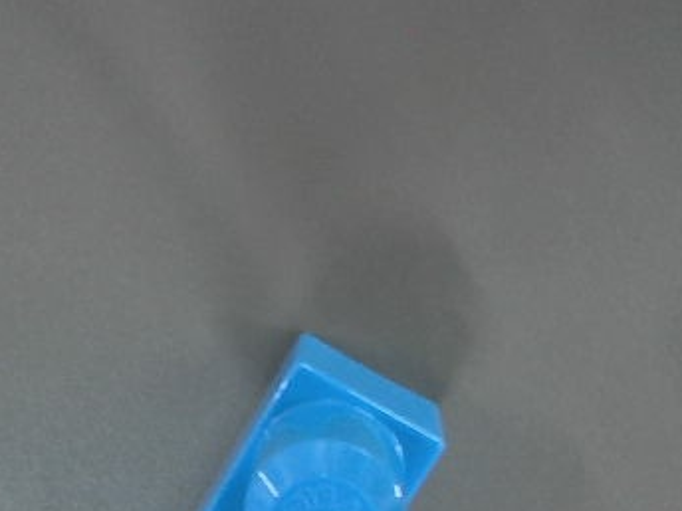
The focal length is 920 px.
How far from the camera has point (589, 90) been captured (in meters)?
0.170

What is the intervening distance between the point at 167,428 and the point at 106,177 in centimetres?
5.3

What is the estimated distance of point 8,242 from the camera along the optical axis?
0.586 ft

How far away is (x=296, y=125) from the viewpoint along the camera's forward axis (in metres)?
0.172

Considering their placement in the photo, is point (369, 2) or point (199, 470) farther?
point (199, 470)

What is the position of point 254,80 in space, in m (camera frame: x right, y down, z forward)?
(-0.016, -0.033, 0.171)

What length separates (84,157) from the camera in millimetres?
175

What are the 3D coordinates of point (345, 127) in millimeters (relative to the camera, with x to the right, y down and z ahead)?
(1, -24, 172)

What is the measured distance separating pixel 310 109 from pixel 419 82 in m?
0.021

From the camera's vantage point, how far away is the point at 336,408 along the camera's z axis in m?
0.161

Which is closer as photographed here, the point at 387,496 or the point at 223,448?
the point at 387,496

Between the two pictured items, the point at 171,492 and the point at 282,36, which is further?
the point at 171,492

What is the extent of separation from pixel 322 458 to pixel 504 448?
5.1 cm

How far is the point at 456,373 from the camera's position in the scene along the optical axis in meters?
0.182

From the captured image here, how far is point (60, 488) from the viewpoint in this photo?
19.0 centimetres

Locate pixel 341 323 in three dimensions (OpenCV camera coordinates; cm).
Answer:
(0.0, 1.3, 18.0)

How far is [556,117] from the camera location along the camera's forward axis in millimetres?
171

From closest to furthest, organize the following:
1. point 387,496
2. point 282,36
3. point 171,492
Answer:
point 387,496 → point 282,36 → point 171,492

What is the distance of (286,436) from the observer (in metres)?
0.153

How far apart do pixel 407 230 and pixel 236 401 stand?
0.159 ft

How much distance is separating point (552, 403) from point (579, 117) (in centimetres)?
5.5

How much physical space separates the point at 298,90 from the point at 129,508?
93 millimetres

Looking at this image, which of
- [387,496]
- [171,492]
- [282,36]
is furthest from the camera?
[171,492]
